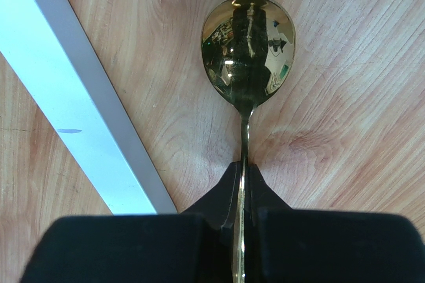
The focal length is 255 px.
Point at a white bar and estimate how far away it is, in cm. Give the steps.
Pixel: (94, 112)
Edge pixels: (51, 123), (115, 91)
Apparent span = sqrt((115 - 51)^2 + (123 - 91)^2) = 72 px
Physical span: about 3.5 cm
Depth = focal length * physical span / apparent span = 255 * 3.5 / 72 = 12.4 cm
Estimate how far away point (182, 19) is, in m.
0.115
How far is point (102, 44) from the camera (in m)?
0.124
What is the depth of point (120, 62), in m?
0.128
